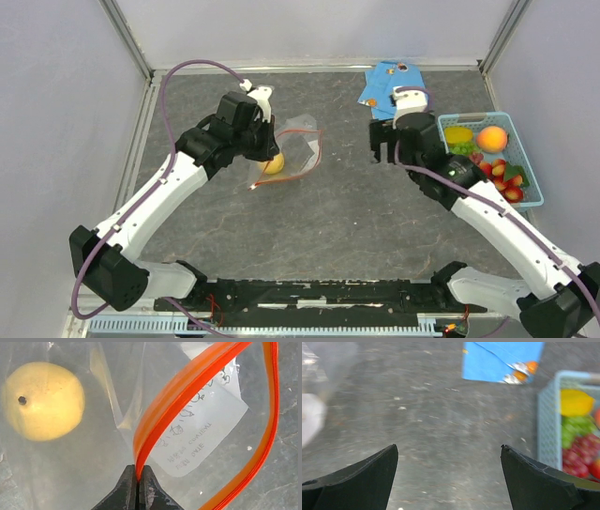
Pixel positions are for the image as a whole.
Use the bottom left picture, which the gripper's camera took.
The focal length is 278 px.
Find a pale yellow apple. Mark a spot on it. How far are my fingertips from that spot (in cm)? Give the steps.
Where the fingertips would meet: pixel (138, 470), depth ≈ 14.9 cm
Pale yellow apple: pixel (45, 400), depth ≈ 30.9 cm
Ahead = object depth − fingertip depth = 30.9 − 14.9 = 16.0 cm
Right of the fingertips ≈ -10.7 cm
Down from the fingertips ≈ -5.6 cm
Total distance = √(ahead² + right² + down²) = √(16.0² + (-10.7)² + (-5.6)²) = 20.0 cm
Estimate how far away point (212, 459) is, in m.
0.388
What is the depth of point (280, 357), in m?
0.408
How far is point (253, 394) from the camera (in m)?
0.399
